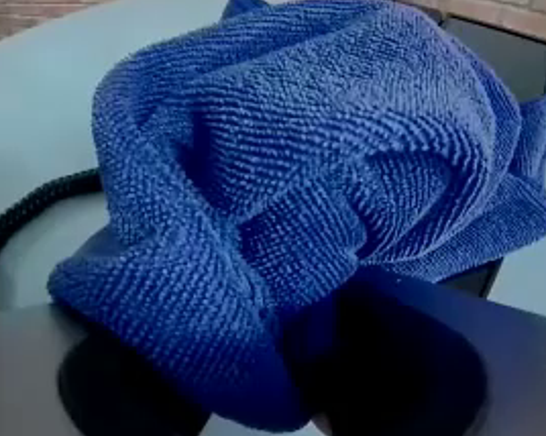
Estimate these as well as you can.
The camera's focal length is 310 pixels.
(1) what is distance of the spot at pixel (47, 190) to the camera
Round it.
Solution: approx. 19 centimeters
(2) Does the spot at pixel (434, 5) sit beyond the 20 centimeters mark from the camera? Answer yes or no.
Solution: yes
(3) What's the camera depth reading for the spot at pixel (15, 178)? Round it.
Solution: approx. 21 centimeters
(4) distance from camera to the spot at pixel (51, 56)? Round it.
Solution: approx. 36 centimeters
